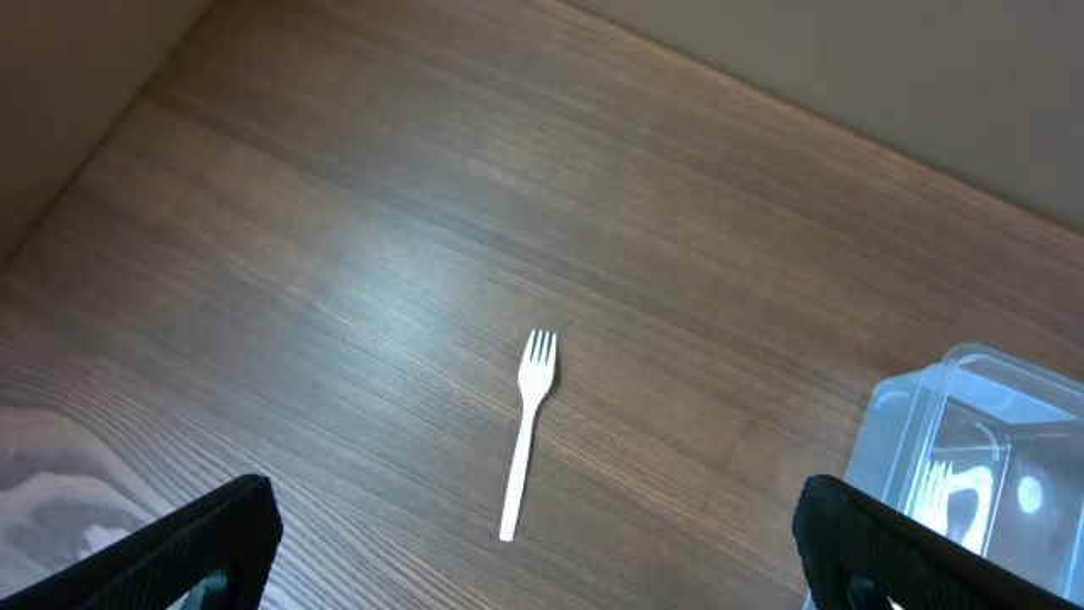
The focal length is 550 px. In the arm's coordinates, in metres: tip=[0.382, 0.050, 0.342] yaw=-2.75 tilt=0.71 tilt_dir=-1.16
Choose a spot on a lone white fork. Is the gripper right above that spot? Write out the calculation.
Lone white fork: pixel (524, 434)
Going straight down, the gripper lands at: (547, 459)
Gap right in the image ~ -0.018 m
Gap up in the image ~ 0.018 m
Image right, in the arm's axes = (cos(yaw), sin(yaw)) = (cos(-2.75), sin(-2.75)) = (-0.924, -0.382)
Image up, in the arm's axes = (-sin(yaw), cos(yaw)) = (0.382, -0.924)
Move = gap right * image right + gap up * image up = -0.018 * (-0.924, -0.382) + 0.018 * (0.382, -0.924) = (0.024, -0.010) m
New position = tip + move = (0.382, 0.050) + (0.024, -0.010) = (0.406, 0.040) m
Length of the move = sqrt(0.024**2 + (-0.010)**2) = 0.026 m
Lined up (within 0.02 m)? 0.026 >= 0.02, so no
